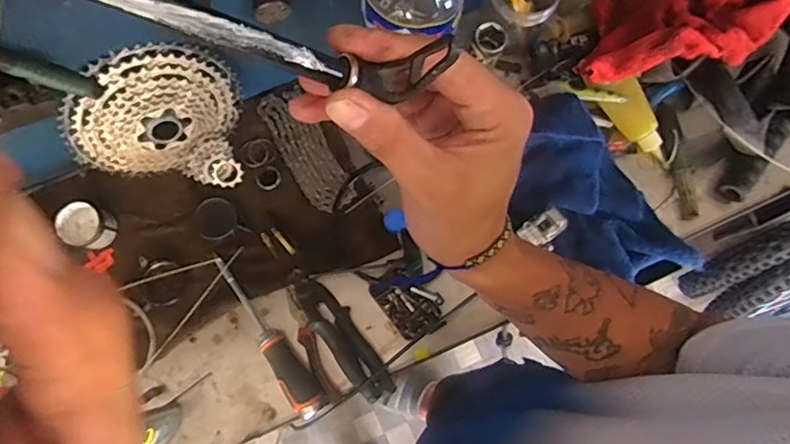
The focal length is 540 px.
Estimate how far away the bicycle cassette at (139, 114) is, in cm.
63.7
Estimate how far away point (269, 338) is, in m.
0.65
